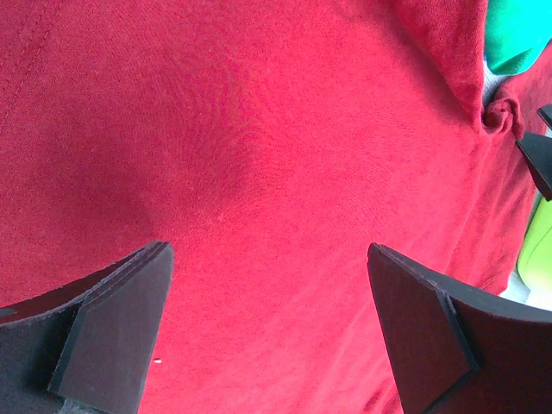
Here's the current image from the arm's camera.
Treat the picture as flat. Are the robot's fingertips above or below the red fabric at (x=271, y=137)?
below
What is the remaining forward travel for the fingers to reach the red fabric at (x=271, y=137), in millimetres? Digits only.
68
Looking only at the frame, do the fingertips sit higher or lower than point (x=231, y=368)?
higher
